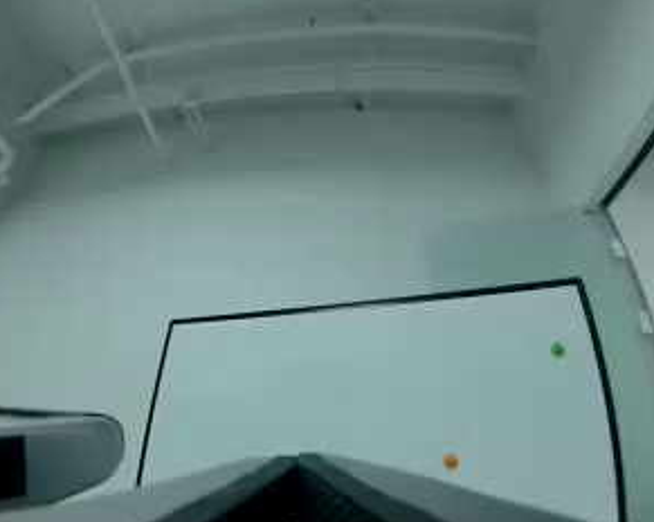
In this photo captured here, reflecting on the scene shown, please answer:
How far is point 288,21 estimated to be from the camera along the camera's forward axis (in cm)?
190.6

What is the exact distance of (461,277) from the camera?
151.0 cm

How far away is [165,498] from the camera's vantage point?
0.204 ft

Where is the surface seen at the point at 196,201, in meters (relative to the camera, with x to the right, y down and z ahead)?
(-0.748, -0.350, 1.866)

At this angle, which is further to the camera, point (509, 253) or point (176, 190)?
point (176, 190)

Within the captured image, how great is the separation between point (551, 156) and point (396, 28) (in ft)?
3.853

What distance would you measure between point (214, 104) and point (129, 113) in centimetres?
62.4

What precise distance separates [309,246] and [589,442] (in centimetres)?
136.0

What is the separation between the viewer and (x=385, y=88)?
6.808 feet

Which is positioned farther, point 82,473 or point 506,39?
point 506,39

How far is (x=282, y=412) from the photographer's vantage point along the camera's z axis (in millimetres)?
783

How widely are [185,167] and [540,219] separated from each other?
2.040 metres

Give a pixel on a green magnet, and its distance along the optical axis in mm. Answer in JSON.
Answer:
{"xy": [558, 352], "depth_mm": 675}

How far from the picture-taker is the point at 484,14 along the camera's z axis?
6.048ft

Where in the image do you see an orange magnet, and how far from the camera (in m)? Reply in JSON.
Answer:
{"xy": [450, 464], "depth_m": 0.621}

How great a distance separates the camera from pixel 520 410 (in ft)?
2.093

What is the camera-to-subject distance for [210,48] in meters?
1.979

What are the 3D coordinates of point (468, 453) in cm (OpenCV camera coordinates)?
(30.0, 39.5, 62.4)

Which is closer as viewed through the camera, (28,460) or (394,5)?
(28,460)
